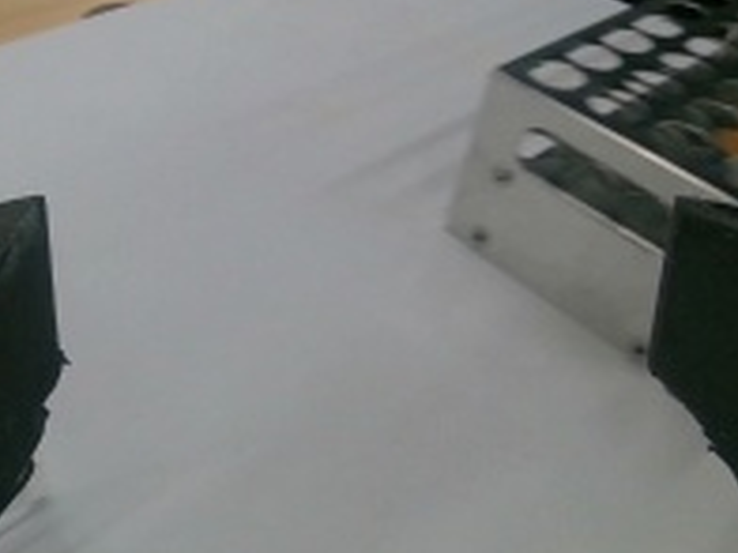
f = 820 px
> From this vantage point, how far off is the spot at pixel (220, 536)?
Seen from the camera, the spot at pixel (220, 536) lies at a depth of 225 mm.
> Tell me the distance from the viewpoint to the spot at pixel (506, 325).
The spot at pixel (506, 325) is at a depth of 303 mm.
> How far into the scene is the spot at pixel (133, 426), counting from the camera?
In this image, the depth of the spot at pixel (133, 426) is roughly 243 mm.
> depth from camera for the spot at pixel (510, 118)
From the viewpoint of this photo, the spot at pixel (510, 118) is 291 mm away.
> How far away from the viewer does the spot at pixel (167, 205) sit?
The z-distance from the camera to the spot at pixel (167, 205) is 317 mm.
> From the camera's viewpoint, is the spot at pixel (641, 167) closer in than the spot at pixel (193, 16)? (Y/N)
Y.
> Distance from the spot at pixel (133, 426) to the spot at pixel (506, 325)?
The distance of the spot at pixel (506, 325) from the spot at pixel (133, 426) is about 136 mm.
